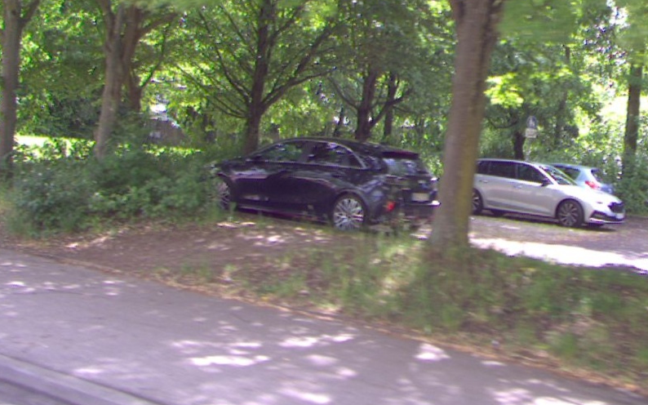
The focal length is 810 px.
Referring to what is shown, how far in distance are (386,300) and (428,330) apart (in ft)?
2.31

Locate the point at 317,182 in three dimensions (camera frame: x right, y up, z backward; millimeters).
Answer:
(-60, 290, -12425)

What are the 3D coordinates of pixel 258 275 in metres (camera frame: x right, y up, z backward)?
(-0.70, -0.78, -9.12)

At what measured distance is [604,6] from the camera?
3988 mm

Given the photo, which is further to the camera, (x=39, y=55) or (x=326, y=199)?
(x=39, y=55)

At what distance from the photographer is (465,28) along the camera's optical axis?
875 cm

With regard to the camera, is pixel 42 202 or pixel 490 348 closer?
pixel 490 348

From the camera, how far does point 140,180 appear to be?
11.9 m

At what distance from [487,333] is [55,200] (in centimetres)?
624

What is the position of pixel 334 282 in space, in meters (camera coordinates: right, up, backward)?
(0.13, -0.80, -8.43)

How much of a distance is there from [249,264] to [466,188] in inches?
103

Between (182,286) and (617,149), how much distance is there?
2393 centimetres

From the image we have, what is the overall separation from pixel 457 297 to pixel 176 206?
15.6 feet

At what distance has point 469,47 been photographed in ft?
28.6

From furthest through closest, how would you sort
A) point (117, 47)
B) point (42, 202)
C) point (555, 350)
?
point (117, 47) → point (42, 202) → point (555, 350)

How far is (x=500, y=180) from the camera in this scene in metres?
19.4

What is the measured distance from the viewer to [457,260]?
8.51m

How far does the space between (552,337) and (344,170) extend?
19.2 feet

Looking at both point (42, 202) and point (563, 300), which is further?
point (42, 202)

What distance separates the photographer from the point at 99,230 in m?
11.0

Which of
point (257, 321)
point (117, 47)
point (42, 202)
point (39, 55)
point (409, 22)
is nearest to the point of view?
point (257, 321)

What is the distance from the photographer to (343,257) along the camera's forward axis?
9514mm

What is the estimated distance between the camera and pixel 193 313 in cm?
768
